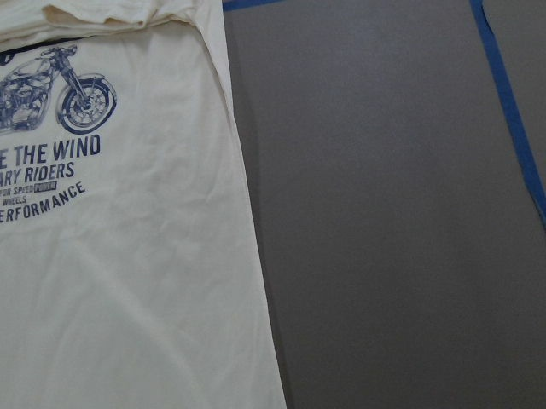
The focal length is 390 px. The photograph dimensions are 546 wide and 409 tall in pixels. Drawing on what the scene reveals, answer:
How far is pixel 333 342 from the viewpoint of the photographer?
0.799 feet

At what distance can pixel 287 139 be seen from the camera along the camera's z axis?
289mm

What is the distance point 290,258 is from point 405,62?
0.170 m

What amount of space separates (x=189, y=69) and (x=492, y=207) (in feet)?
0.808

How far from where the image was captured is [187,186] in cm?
28.8

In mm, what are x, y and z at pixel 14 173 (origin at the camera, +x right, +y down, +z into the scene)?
(-204, -24, 310)

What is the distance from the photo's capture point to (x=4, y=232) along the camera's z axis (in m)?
0.288

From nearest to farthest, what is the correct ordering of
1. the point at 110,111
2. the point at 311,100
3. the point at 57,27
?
1. the point at 311,100
2. the point at 110,111
3. the point at 57,27

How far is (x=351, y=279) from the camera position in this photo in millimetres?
253

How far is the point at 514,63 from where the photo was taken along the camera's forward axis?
283mm

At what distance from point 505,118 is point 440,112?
0.043 metres

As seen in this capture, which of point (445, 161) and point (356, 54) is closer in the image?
point (445, 161)

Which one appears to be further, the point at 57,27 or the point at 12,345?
the point at 57,27

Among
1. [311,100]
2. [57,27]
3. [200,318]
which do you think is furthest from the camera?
[57,27]

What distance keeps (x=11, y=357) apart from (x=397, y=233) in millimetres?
271

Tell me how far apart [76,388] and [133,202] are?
0.420 ft

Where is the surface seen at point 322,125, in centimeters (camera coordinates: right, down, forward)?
(3.5, -5.7, 28.9)

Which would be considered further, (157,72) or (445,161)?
(157,72)

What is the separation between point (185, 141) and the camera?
300mm

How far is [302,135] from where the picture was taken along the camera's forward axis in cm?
28.9

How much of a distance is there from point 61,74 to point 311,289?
0.274 m

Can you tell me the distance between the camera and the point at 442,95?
0.283 metres

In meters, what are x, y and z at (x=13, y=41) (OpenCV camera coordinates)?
(-0.232, -0.144, 0.349)
